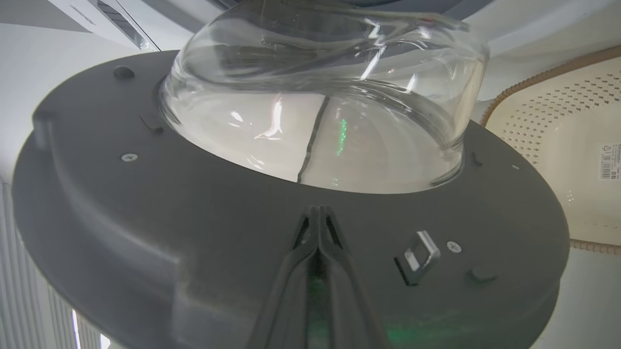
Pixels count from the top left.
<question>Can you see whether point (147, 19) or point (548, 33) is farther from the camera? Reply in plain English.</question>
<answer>Point (147, 19), by depth.</answer>
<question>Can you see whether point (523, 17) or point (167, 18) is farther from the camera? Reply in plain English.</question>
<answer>Point (167, 18), by depth.</answer>
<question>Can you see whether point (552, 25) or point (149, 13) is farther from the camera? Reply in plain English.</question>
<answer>Point (149, 13), by depth.</answer>
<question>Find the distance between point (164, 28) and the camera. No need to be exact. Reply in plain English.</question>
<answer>About 37 cm from the camera.</answer>
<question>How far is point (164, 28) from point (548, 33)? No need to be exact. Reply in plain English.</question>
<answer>About 55 cm, straight-line.</answer>
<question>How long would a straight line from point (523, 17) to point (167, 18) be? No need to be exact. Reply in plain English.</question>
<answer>My estimate is 48 cm.</answer>
